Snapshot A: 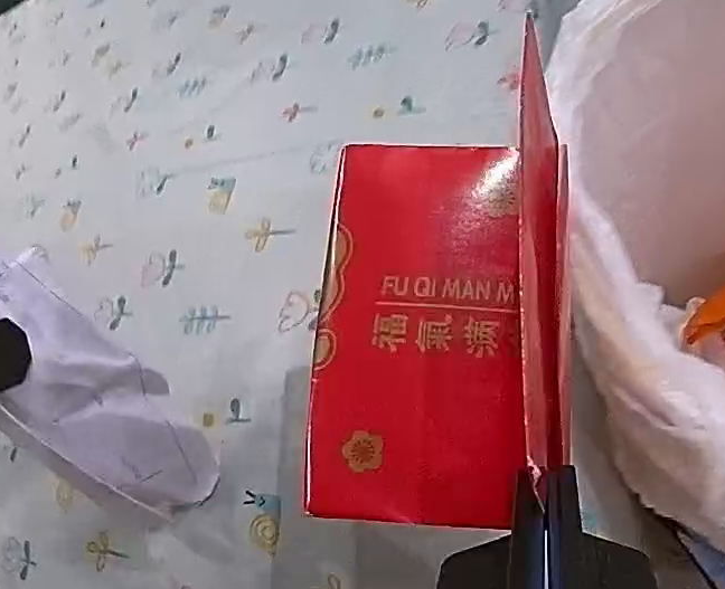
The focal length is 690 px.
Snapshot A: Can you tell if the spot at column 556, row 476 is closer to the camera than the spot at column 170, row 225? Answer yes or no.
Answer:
yes
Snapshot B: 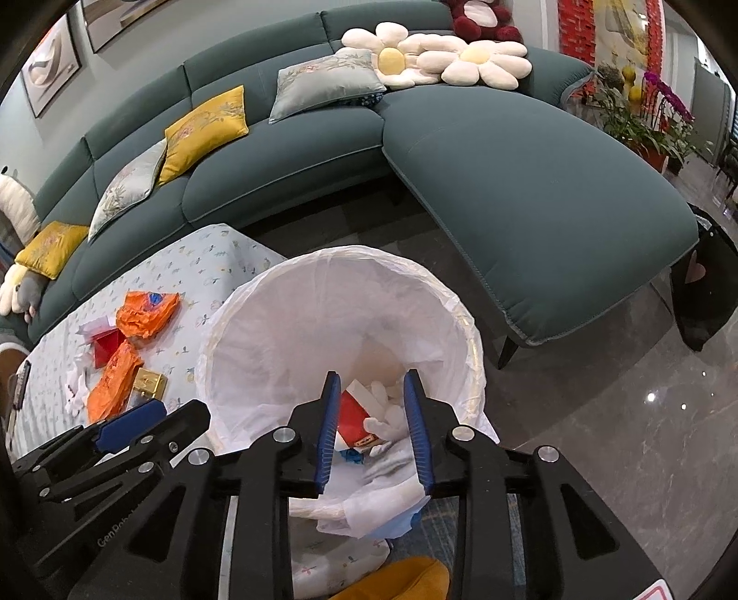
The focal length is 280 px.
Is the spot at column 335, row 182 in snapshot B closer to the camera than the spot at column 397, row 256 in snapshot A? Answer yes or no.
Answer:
no
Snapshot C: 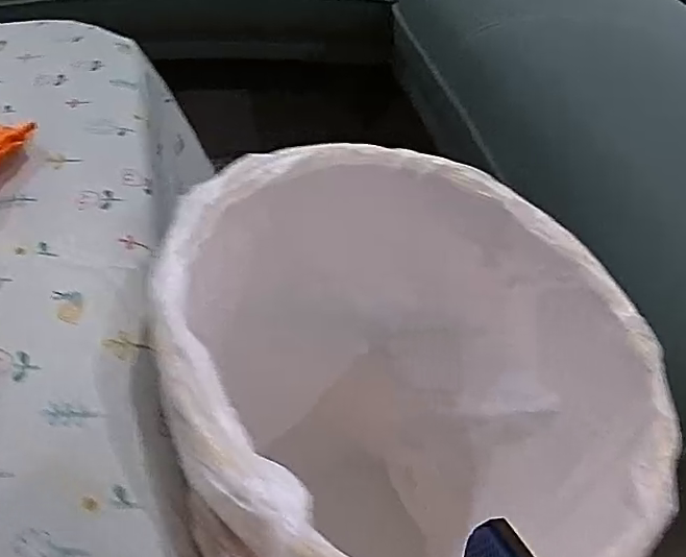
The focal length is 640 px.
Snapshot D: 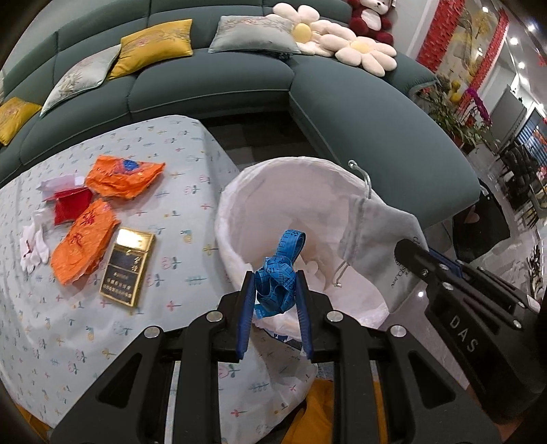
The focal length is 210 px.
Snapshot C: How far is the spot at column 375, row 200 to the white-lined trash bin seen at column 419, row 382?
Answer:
14.9 cm
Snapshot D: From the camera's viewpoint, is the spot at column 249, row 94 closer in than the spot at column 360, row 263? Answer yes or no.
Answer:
no
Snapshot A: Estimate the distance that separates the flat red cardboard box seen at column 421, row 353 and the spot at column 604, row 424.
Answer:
7.7 cm
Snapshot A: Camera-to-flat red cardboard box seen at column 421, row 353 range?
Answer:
14.1 cm
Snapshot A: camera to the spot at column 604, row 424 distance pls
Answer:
18.7 cm
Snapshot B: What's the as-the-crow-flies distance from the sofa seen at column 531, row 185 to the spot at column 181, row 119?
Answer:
136.7 cm
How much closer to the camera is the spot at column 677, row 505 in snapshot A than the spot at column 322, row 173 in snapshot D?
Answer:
16.0 cm
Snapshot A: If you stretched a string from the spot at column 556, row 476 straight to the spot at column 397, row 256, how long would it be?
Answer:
6.4 cm
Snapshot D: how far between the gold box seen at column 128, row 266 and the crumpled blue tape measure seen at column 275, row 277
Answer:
19.5 cm
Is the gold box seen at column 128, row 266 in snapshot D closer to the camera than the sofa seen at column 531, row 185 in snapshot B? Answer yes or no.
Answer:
yes
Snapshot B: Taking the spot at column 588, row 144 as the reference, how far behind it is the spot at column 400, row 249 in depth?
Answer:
47.0 cm
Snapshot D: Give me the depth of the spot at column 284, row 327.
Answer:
18.1 cm
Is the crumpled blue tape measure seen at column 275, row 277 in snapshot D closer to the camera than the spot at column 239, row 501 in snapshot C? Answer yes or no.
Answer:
yes
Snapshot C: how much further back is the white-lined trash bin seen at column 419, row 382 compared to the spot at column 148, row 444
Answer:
21.8 cm
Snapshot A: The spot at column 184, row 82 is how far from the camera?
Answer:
34.7 cm
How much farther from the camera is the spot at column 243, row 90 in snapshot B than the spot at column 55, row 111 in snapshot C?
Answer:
52.7 cm
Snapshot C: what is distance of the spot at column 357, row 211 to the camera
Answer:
37.1 cm
